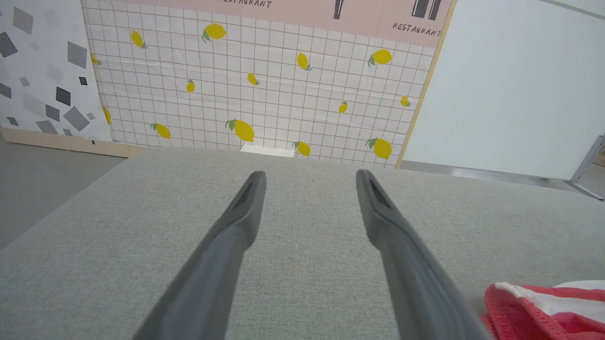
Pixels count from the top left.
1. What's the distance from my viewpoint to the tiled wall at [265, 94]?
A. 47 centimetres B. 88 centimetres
B
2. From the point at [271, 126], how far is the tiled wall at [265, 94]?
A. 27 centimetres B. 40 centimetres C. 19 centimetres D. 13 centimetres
D
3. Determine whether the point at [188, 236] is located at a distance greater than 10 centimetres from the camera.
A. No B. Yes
B
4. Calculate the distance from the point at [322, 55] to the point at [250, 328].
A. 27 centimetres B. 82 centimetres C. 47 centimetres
B
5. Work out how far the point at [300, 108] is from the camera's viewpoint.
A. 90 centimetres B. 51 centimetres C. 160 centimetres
A
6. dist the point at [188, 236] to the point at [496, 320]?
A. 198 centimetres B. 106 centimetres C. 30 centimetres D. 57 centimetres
C
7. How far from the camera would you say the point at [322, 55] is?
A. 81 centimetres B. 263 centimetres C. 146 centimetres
A
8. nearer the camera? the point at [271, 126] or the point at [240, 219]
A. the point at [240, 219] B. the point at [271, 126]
A
